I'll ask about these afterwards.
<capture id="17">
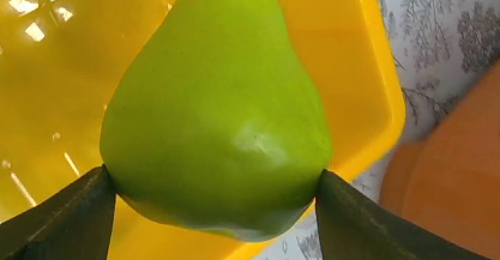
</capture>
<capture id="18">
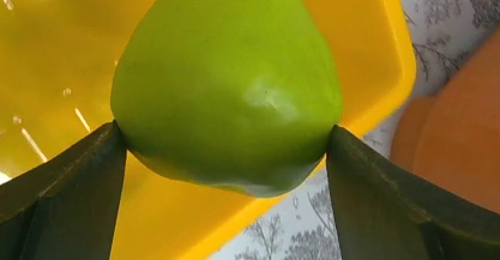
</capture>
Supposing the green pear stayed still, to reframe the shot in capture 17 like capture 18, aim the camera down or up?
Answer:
Down.
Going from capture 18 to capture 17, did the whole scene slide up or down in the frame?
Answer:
Down.
